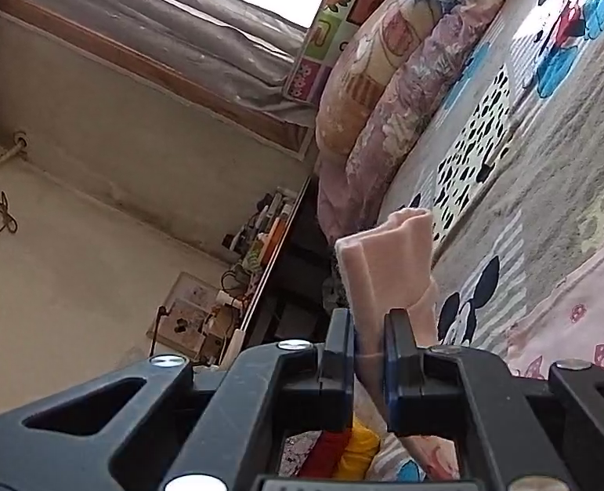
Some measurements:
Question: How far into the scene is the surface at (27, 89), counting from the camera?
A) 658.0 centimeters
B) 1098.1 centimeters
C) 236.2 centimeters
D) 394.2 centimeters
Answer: C)

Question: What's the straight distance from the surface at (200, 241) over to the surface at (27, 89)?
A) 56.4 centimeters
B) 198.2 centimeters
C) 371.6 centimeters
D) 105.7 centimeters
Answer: D)

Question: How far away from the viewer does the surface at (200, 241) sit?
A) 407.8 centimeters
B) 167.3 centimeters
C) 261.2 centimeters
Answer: C)

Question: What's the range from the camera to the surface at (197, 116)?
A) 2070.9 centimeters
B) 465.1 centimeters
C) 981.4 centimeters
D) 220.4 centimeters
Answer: D)

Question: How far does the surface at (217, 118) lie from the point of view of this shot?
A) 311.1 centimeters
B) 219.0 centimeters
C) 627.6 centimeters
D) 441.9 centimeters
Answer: B)

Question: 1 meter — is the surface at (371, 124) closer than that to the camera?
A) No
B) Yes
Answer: A)

